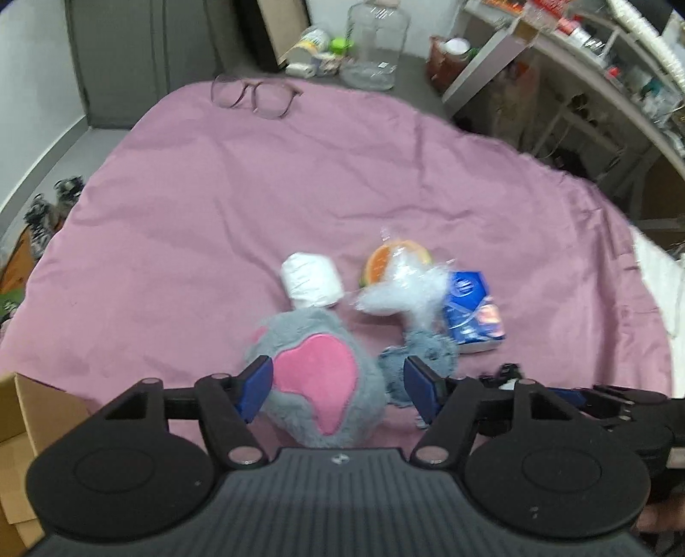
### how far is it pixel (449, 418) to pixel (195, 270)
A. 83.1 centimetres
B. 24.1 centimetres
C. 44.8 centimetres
B. 24.1 centimetres

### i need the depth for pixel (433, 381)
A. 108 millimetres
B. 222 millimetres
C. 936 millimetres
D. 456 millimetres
A. 108 millimetres

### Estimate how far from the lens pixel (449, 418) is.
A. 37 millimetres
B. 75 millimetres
B. 75 millimetres

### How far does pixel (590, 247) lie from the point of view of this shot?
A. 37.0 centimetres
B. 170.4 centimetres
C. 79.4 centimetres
A. 37.0 centimetres

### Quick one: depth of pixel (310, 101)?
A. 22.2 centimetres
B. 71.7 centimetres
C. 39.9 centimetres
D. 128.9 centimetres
C. 39.9 centimetres

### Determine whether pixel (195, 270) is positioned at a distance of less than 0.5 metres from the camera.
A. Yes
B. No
A. Yes

